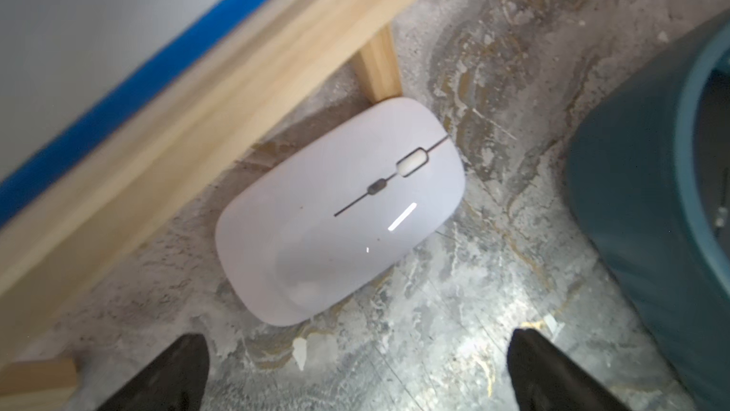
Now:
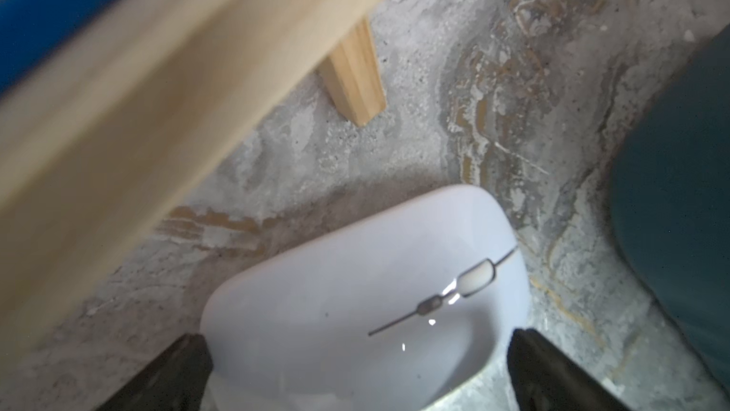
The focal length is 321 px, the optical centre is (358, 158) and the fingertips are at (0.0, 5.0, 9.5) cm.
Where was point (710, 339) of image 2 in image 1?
[637, 284]
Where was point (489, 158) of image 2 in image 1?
[466, 121]
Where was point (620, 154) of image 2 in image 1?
[578, 128]
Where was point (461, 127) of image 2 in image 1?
[445, 93]
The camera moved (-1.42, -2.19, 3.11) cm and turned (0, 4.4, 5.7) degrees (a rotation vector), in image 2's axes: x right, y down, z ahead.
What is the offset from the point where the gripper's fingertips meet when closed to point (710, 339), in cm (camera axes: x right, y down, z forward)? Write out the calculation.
Match in image 1: (637, 284)
Lens distortion: small
With the camera's turn undone = (637, 284) rotated by (0, -4.4, -5.7) degrees = (607, 251)
Parallax in x = 607 - 710 = -103 px
Pixels from centre = 607 - 358 = 249 px
Depth = (focal length * move right - pixels from centre * move ahead) / parallax = (321 * (-1.42) - 249 * 3.11) / (-103) = (-455.82 - 774.39) / (-103) = -1230.21 / (-103) = 11.9 cm
Right of the camera ~ 13.1 cm
Down from the camera ~ 6.3 cm
From the fingertips = (right, down, depth) - fingertips = (13.1, 6.3, 11.9) - (0.0, 5.0, 9.5) = (13.1, 1.3, 2.4) cm
Is that point where the fingertips would close? no
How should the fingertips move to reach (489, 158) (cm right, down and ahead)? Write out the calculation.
Match in image 1: (466, 121)
Lens distortion: small
With the camera's turn undone = (466, 121) rotated by (0, -4.4, -5.7) degrees = (435, 113)
Parallax in x = 435 - 489 = -54 px
Pixels from centre = 435 - 358 = 77 px
Depth = (focal length * move right - pixels from centre * move ahead) / parallax = (321 * (-1.42) - 77 * 3.11) / (-54) = (-455.82 - 239.47) / (-54) = -695.29 / (-54) = 12.9 cm
Right of the camera = (x - centre x) * depth / focal length = (489 - 358) * 12.9 / 321 = 5.3 cm
Down from the camera = (y - centre y) * depth / focal length = (158 - 158) * 12.9 / 321 = 0.0 cm
From the fingertips = (right, down, depth) - fingertips = (5.3, 0.0, 12.9) - (0.0, 5.0, 9.5) = (5.3, -5.0, 3.4) cm
Is that point where the fingertips would close? no
